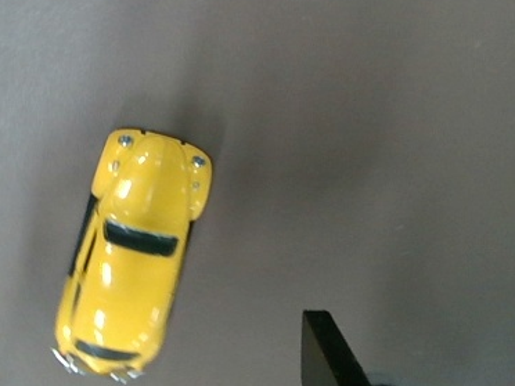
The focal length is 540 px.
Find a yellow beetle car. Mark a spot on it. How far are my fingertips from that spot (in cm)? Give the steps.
Where the fingertips would meet: at (145, 320), depth ≈ 16.4 cm
Yellow beetle car: at (151, 184), depth ≈ 21.0 cm
Ahead = object depth − fingertip depth = 21.0 − 16.4 = 4.6 cm
Right of the fingertips ≈ 0.0 cm
Down from the fingertips ≈ -3.6 cm
Straight-line distance = √(ahead² + right² + down²) = √(4.6² + 0.0² + (-3.6)²) = 5.8 cm
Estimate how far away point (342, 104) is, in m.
0.240
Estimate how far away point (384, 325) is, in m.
0.256
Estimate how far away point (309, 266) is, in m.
0.248
